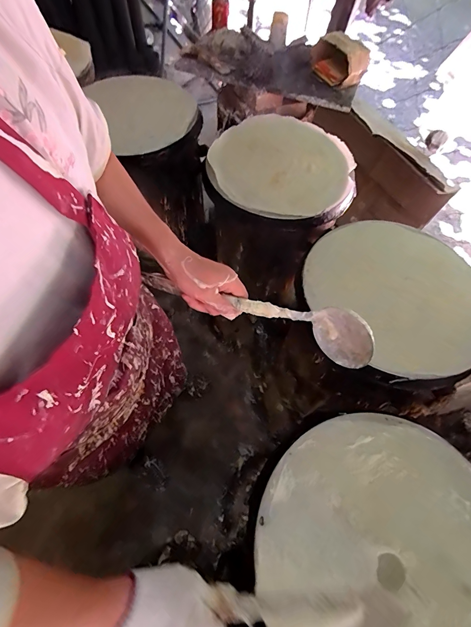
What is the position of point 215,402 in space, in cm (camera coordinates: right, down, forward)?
(-8.1, 36.6, 133.4)

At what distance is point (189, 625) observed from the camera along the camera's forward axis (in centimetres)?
37.1

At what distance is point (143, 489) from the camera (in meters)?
1.25

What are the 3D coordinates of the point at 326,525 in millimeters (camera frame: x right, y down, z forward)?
(134, 312, 475)

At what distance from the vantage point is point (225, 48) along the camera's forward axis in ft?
3.69

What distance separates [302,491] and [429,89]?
2.72m

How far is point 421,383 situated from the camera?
0.61 meters

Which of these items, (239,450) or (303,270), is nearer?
(303,270)

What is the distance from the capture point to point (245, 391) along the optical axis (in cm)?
138.1

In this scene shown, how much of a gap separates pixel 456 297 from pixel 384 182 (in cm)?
111.1

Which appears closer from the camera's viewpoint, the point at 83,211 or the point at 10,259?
the point at 10,259

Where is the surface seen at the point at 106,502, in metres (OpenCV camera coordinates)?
(-0.473, 0.697, 1.193)

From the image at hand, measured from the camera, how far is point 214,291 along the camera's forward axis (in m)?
0.43

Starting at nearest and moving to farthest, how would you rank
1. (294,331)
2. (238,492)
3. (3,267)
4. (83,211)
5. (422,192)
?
(3,267) → (83,211) → (294,331) → (238,492) → (422,192)

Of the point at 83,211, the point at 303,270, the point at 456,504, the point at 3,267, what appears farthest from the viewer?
the point at 303,270

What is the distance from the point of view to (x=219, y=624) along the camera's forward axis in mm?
399

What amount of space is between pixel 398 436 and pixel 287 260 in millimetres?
612

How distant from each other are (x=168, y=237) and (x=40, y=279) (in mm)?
215

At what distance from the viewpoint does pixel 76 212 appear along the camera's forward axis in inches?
9.89

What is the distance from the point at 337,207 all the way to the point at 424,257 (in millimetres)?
234

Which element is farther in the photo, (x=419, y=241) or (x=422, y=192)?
(x=422, y=192)

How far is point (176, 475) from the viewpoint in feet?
4.16

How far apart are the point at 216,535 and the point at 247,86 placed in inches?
59.70
